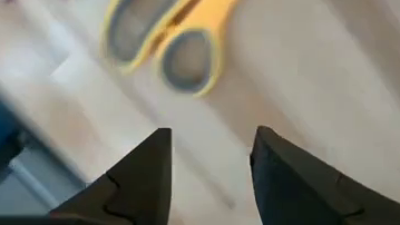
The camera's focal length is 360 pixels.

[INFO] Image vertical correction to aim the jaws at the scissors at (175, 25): up
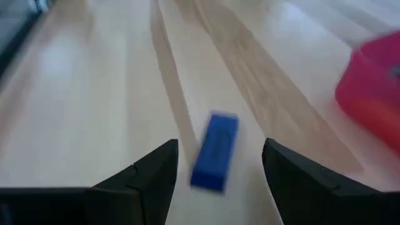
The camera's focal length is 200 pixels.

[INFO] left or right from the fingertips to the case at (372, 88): right
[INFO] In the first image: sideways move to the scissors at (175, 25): left: 1.2cm
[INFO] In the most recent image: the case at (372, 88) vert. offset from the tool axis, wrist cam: up: 2.7cm
